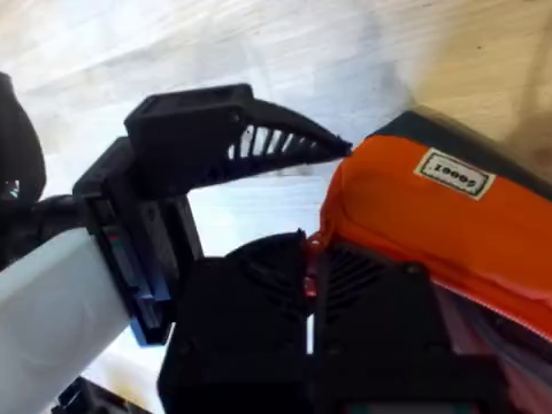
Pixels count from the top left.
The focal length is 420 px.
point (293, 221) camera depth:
372 millimetres.
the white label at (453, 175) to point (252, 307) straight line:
146 millimetres.
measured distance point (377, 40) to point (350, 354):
227 millimetres.
